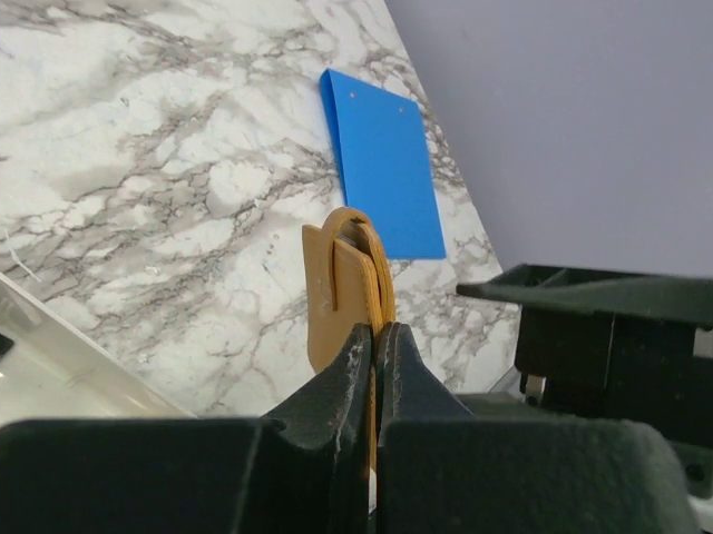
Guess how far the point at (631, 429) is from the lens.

roughly 3.2 cm

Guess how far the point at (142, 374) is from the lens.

roughly 36.1 cm

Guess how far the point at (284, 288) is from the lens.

roughly 46.2 cm

